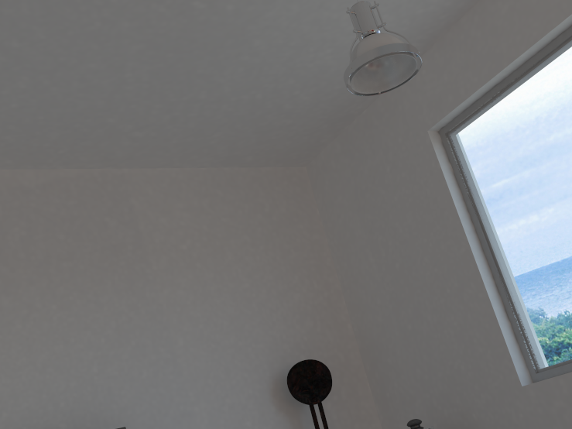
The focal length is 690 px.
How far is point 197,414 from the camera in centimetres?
478

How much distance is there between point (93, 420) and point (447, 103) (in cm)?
315

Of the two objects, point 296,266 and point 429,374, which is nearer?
point 429,374

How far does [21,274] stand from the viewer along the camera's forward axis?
4598mm

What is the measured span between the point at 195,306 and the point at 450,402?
194 cm

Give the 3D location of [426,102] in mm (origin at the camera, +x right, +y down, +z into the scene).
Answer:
(988, -790, 4850)

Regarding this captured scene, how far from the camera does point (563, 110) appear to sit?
4063 mm

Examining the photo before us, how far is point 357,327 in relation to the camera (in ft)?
18.5

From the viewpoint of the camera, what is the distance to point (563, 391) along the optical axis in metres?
4.01

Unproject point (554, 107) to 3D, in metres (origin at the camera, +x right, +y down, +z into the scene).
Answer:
(1.60, -0.64, 4.12)

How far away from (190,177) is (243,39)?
170 centimetres

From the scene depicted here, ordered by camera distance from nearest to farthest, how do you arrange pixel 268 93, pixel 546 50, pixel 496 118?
pixel 546 50 < pixel 496 118 < pixel 268 93

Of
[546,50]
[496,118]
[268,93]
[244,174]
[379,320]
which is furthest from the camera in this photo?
[244,174]

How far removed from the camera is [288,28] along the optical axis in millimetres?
4138

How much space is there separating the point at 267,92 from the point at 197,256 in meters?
1.40

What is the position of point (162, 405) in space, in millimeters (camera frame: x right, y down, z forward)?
(-845, 1300, 4688)

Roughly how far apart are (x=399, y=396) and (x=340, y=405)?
458 mm

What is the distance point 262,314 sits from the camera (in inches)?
210

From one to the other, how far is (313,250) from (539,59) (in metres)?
2.47

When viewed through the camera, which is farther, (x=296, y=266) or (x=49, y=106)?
(x=296, y=266)

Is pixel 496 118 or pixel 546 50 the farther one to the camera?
pixel 496 118

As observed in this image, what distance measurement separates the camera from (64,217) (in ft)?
16.1

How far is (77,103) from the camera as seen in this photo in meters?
4.31
